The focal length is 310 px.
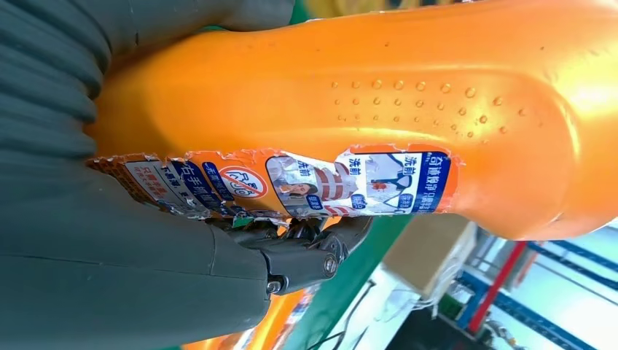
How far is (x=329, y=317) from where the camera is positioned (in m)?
0.699

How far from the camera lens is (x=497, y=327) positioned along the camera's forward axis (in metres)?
3.478

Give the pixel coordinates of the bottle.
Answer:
(380, 117)

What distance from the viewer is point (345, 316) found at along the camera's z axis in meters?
0.738

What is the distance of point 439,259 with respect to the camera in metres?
0.720

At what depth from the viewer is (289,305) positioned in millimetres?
424

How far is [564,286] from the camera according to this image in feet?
14.548

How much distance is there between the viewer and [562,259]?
2.149m
